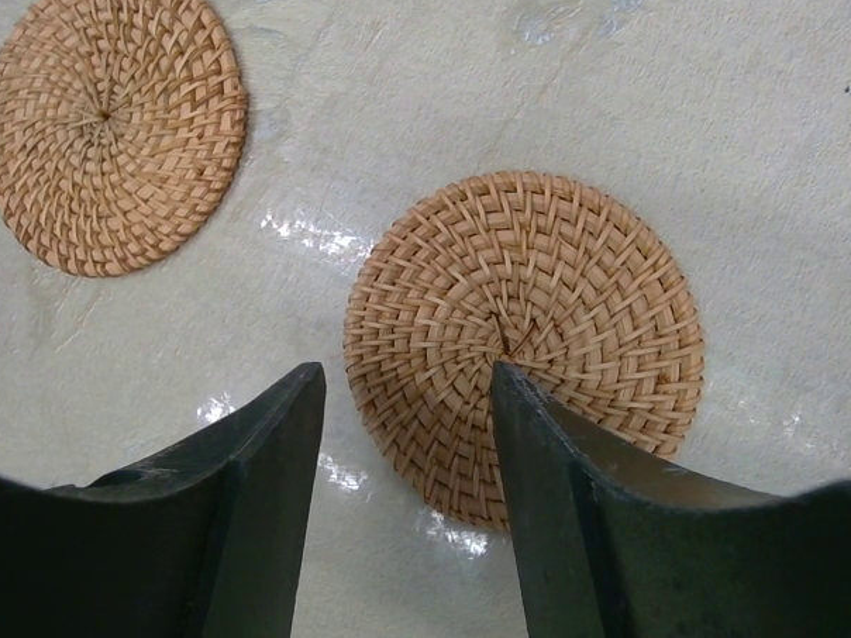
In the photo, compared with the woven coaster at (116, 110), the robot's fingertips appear lower.
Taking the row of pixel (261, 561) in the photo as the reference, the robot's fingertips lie above it.
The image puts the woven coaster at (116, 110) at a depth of 0.188 meters.
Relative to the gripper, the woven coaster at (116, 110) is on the left.
